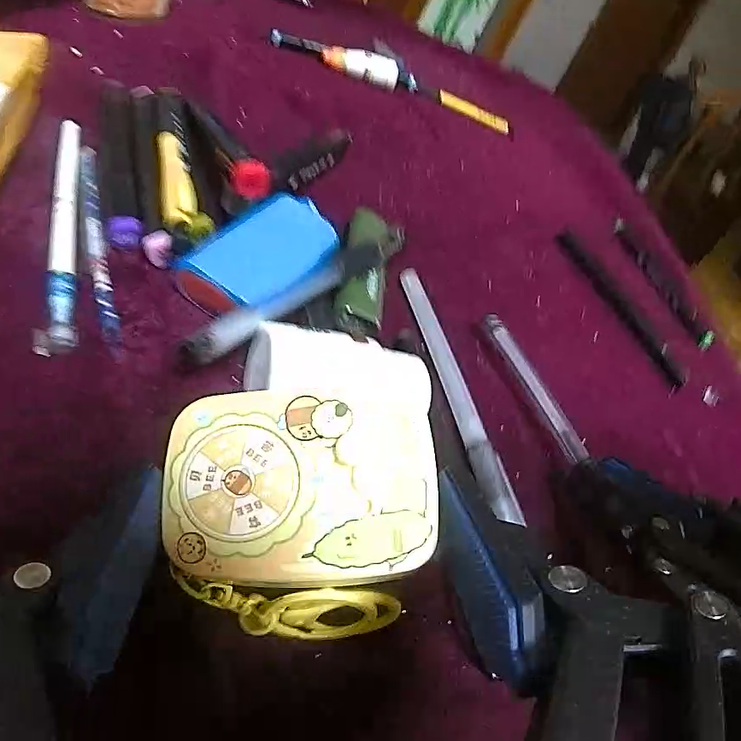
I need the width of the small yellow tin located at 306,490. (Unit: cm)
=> roughly 5.5 cm
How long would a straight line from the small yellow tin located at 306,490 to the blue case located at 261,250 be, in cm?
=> Roughly 11.8 cm in a straight line.
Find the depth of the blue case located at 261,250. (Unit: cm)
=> Roughly 19.9 cm.
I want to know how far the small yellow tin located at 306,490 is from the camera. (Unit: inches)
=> It's roughly 3.9 in from the lens.
